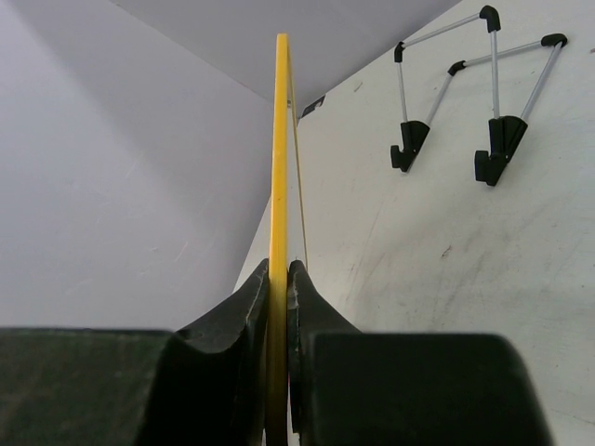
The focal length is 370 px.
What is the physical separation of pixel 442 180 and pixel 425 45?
0.302 meters

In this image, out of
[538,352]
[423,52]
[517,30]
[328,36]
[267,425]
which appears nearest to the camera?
[267,425]

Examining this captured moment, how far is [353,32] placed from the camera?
71.9 cm

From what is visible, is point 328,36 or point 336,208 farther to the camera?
point 328,36

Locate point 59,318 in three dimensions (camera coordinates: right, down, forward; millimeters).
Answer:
(-506, 190, 763)

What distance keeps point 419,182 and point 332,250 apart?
0.590 feet

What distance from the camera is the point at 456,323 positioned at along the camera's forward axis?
1.135ft

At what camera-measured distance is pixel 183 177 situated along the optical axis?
903mm

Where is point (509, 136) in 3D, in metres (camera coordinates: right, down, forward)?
(0.212, -0.093, 0.362)

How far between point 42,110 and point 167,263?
42.2 centimetres

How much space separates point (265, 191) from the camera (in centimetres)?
100.4

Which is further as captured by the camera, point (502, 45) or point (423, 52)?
point (423, 52)

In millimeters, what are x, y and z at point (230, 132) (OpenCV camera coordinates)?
(-180, -255, 966)

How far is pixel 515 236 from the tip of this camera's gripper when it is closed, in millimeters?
276

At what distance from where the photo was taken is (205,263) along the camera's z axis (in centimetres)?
91.9

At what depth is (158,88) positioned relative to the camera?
88.4 cm

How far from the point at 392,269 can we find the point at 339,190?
233 mm

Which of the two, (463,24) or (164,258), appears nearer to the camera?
(463,24)

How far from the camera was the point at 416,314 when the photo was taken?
0.390 meters

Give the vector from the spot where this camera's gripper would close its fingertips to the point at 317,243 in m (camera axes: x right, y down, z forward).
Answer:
(0.041, 0.010, 0.488)

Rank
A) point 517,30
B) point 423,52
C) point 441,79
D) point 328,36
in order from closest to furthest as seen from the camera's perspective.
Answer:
point 517,30
point 441,79
point 423,52
point 328,36

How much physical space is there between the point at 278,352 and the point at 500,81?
45.8 centimetres

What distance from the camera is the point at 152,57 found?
88.0 cm

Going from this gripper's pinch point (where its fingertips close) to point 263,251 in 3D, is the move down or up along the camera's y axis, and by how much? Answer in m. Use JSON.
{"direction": "down", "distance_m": 0.036}

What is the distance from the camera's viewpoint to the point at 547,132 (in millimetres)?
348

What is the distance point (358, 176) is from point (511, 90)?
26.0 cm

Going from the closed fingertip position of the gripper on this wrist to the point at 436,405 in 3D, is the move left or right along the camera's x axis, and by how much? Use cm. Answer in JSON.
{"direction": "right", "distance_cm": 1.8}
